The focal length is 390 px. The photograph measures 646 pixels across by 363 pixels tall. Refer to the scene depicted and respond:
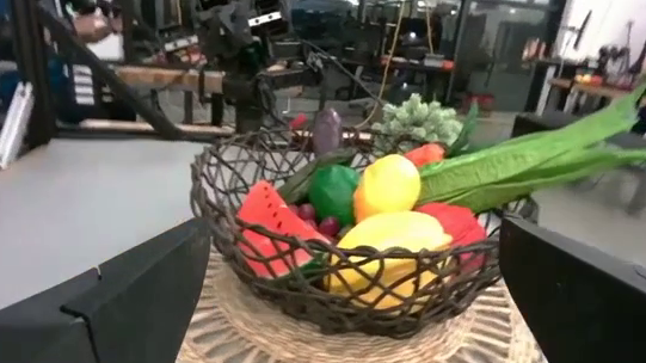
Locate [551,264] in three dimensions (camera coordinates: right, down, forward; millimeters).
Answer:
(50, 18, 84)

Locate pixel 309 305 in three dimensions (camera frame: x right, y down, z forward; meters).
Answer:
(-0.009, 0.086, 0.272)

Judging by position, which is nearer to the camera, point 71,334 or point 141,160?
point 71,334

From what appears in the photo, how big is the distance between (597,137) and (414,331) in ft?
0.666

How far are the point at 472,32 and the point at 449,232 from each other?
4907mm

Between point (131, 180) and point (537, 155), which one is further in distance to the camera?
point (131, 180)

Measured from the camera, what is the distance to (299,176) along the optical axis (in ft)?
1.414

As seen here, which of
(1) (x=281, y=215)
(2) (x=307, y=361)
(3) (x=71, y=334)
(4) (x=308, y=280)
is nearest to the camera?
(3) (x=71, y=334)

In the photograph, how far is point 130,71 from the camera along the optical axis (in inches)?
62.23

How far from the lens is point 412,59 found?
4213mm

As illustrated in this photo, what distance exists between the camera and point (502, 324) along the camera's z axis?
33.4cm

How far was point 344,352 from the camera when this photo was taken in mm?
292

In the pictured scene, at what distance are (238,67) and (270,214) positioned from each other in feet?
1.340

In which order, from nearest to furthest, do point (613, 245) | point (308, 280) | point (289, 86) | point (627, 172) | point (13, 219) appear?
point (308, 280)
point (13, 219)
point (289, 86)
point (613, 245)
point (627, 172)

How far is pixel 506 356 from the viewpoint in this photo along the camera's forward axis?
0.987ft

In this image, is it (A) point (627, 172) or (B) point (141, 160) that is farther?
(A) point (627, 172)

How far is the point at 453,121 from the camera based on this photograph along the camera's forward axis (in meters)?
0.609

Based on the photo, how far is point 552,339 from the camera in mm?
85

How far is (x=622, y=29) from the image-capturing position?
373.3 cm

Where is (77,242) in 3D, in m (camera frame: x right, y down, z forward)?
(-0.258, 0.064, 0.406)

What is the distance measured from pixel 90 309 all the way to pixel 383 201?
280 millimetres

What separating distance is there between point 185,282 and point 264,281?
18.9 centimetres

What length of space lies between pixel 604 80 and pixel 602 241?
5.070 ft
